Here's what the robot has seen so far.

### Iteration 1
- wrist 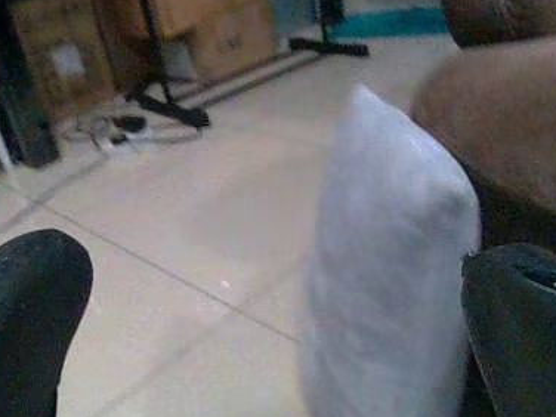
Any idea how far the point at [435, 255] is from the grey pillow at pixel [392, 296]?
5.4 centimeters.
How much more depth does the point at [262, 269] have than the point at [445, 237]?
60.5 centimeters.

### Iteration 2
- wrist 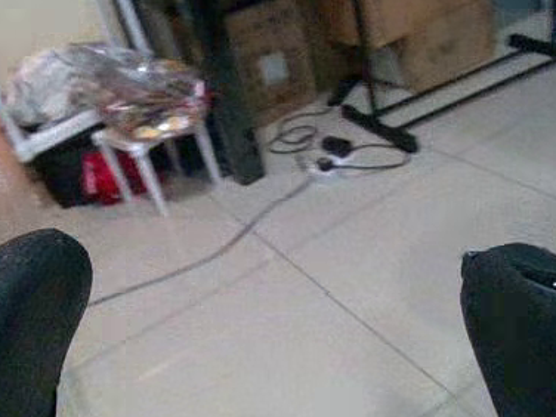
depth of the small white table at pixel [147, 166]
161.1 centimeters.
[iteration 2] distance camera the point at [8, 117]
176.2 centimeters.
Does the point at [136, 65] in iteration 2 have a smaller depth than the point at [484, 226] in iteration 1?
No.
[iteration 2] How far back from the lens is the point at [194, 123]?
159.1 centimeters.
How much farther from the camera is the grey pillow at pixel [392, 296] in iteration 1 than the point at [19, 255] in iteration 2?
41.2 centimeters.
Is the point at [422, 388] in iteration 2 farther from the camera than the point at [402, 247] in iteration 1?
Yes.
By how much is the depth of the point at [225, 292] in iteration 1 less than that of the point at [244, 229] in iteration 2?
53.4 centimeters.
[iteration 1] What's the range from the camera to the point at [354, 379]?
56.6 centimeters.
